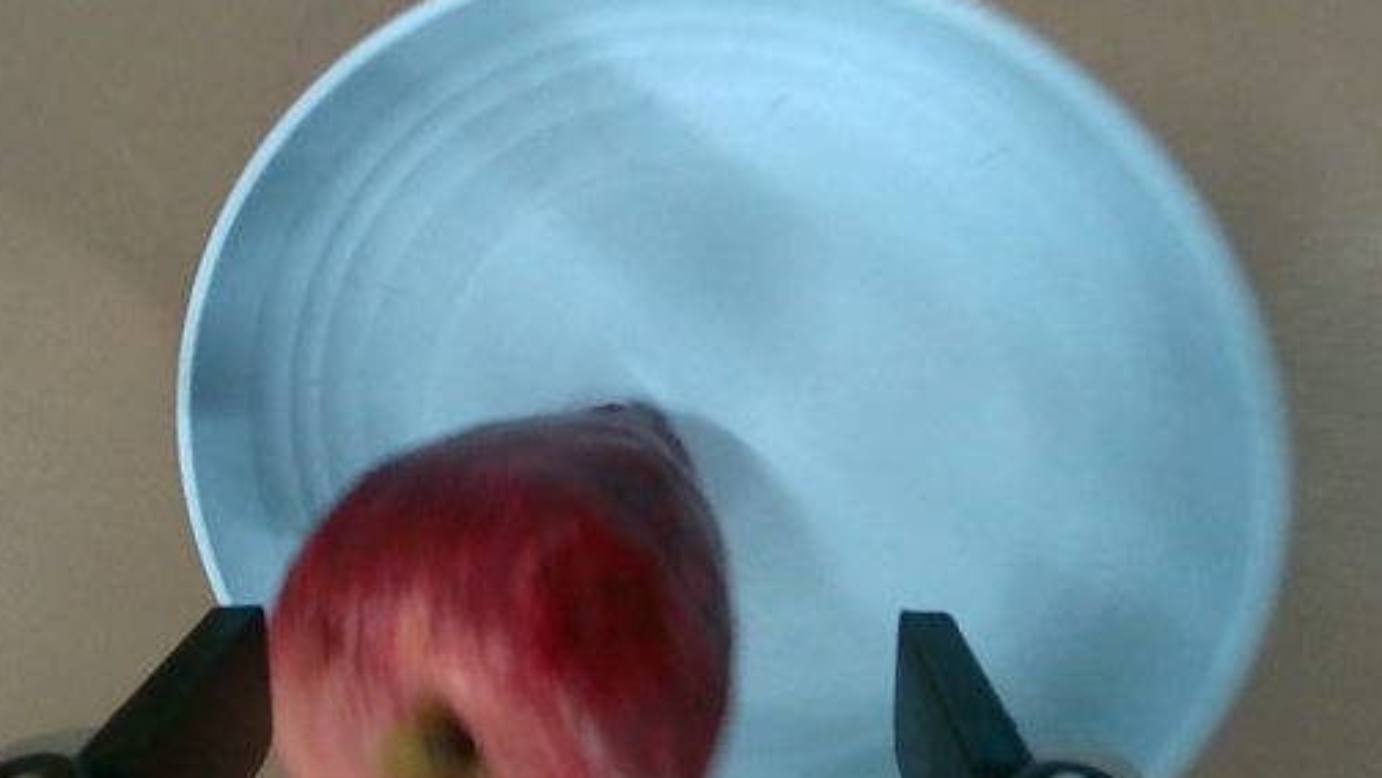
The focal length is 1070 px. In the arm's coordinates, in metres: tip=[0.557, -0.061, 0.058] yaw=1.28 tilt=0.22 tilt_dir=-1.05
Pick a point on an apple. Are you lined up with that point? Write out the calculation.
Apple: pixel (509, 696)
Where the gripper would land: (582, 673)
Error right in the image ≈ -0.006 m
Error up in the image ≈ 0.009 m (measured parallel to the ground, though from here the point appears below the landing spot)
Image right, in the arm's axes = (cos(yaw), sin(yaw)) = (cos(1.28), sin(1.28)) = (0.287, 0.958)
Image up, in the arm's axes = (-sin(yaw), cos(yaw)) = (-0.958, 0.287)
Move = error right × image right + error up × image up = -0.006 × (0.287, 0.958) + 0.009 × (-0.958, 0.287) = (-0.010, -0.003) m
Target = tip + move = (0.557, -0.061) + (-0.010, -0.003) = (0.547, -0.064) m
Distance to move = √((-0.010)² + (-0.003)²) = 0.010 m
Lined up (within 0.02 m)? 0.010 < 0.02, so yes
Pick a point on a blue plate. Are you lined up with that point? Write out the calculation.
Blue plate: pixel (861, 287)
Where the gripper would land: (582, 673)
Error right in the image ≈ 0.043 m
Error up in the image ≈ 0.047 m
Image right, in the arm's axes = (cos(yaw), sin(yaw)) = (cos(1.28), sin(1.28)) = (0.287, 0.958)
Image up, in the arm's axes = (-sin(yaw), cos(yaw)) = (-0.958, 0.287)
Move = error right × image right + error up × image up = 0.043 × (0.287, 0.958) + 0.047 × (-0.958, 0.287) = (-0.033, 0.055) m
Target = tip + move = (0.557, -0.061) + (-0.033, 0.055) = (0.524, -0.006) m
Distance to move = √((-0.033)² + 0.055²) = 0.064 m
Lined up (within 0.02 m)? 0.064 ≥ 0.02, so no
